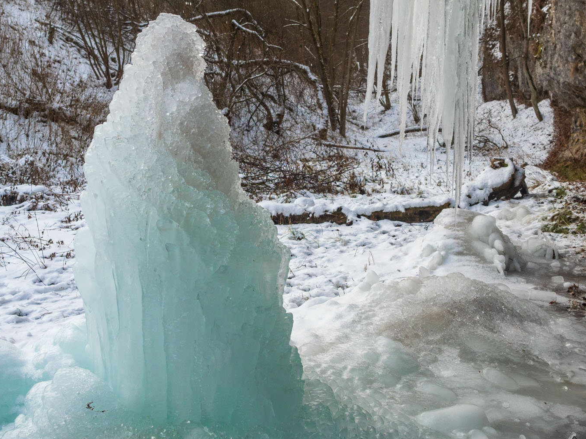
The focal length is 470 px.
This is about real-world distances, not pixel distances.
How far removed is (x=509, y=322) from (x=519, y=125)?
11.7 meters

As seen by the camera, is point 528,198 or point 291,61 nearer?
point 528,198

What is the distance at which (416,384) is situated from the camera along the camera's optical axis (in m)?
2.65

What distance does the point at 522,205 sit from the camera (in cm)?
673

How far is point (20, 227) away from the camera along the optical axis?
596 cm

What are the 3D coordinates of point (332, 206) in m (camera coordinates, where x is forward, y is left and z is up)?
(6.58, -0.56, 0.19)

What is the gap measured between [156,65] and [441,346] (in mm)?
2406

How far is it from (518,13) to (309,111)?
282 inches

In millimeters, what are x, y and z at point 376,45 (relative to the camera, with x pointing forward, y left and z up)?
(3126, -568, 1173)

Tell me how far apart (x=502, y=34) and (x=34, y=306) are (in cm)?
1368

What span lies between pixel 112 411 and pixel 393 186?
683 cm

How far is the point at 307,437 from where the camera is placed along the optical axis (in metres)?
1.96

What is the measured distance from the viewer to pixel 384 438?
2.09 metres

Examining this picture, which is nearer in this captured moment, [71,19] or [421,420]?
[421,420]

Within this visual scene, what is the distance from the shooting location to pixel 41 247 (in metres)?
5.20

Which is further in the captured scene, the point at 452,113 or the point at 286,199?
the point at 286,199

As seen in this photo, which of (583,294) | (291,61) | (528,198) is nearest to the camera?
(583,294)

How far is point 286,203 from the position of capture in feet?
22.9

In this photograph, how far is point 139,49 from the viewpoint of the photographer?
6.43 ft

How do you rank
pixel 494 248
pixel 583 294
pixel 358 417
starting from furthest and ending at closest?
pixel 494 248 → pixel 583 294 → pixel 358 417

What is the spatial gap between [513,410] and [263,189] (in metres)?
6.18

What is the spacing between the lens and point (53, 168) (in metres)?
9.23

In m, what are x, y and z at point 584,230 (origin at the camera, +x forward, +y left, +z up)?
(5.40, -3.48, -0.13)
